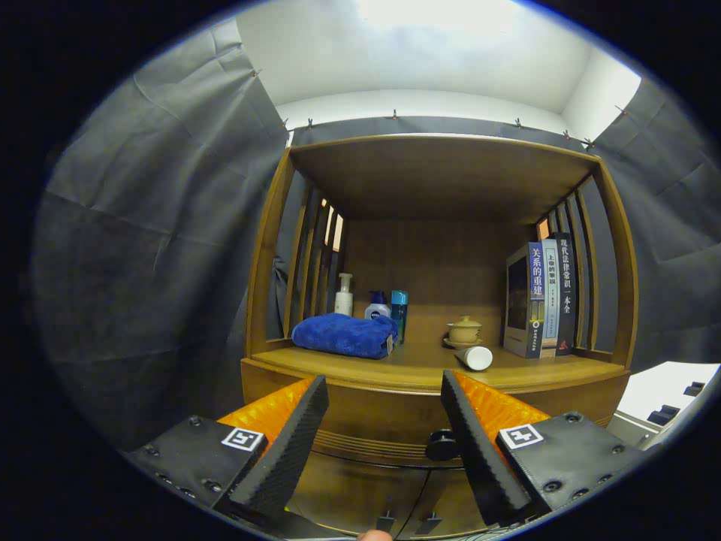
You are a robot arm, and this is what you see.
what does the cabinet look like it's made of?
it looks like it's made of wood.

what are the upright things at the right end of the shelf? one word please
books

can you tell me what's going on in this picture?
a two-jawed gripper is pointed at a wooden cabinet holding a blue towel, some bottles, a lidded cup and a few books, with dark grey sheets hung around it.

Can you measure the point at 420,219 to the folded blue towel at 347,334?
~44.9 cm

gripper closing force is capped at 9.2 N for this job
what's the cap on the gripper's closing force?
the closing force is capped at 9.2 N.

